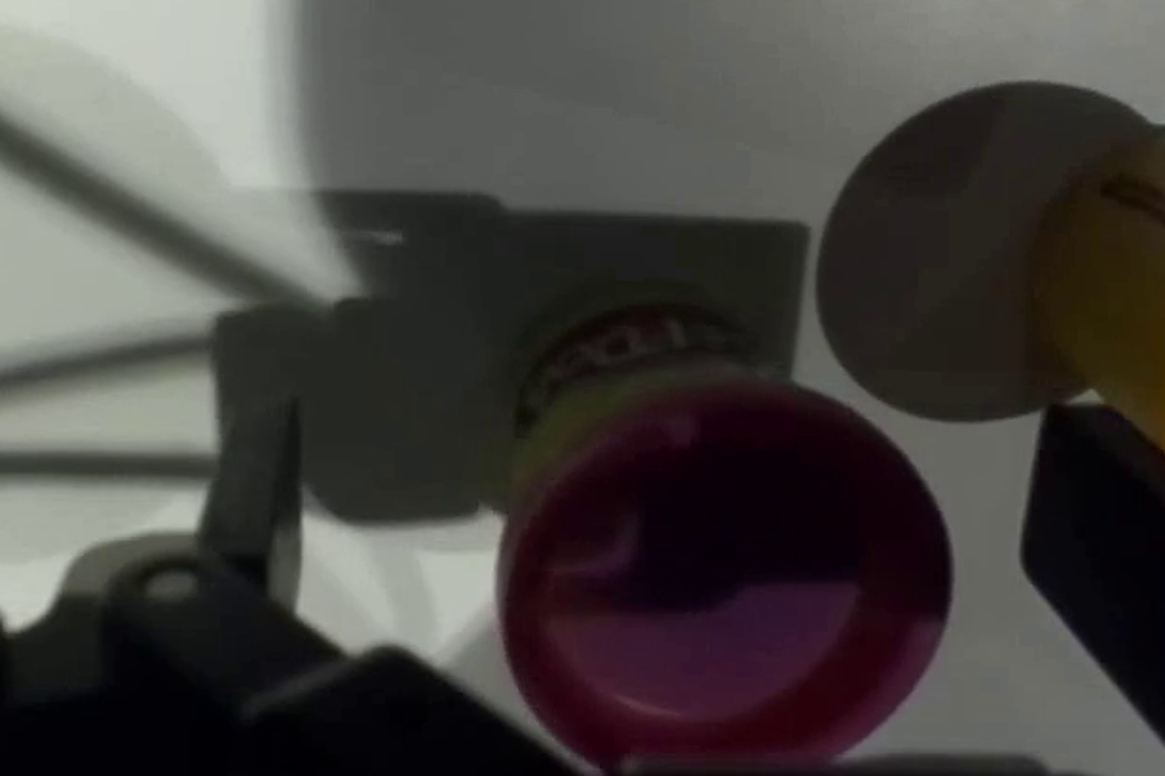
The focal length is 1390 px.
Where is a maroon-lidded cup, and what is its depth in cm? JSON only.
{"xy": [731, 575], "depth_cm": 16.7}
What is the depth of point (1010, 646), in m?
0.230
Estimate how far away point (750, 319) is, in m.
0.206
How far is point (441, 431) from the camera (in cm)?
21.1
